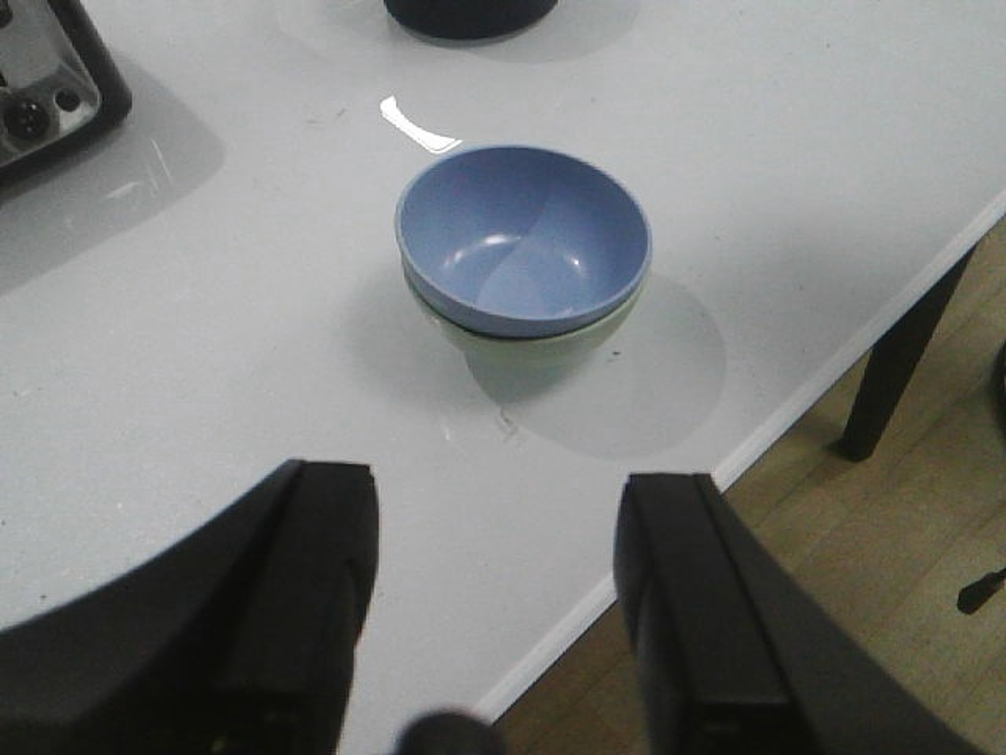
Edge to edge, the blue bowl at <522, 243> spans 5.1 inches.
The blue bowl at <522, 243> lies at roughly 18.0 inches from the camera.
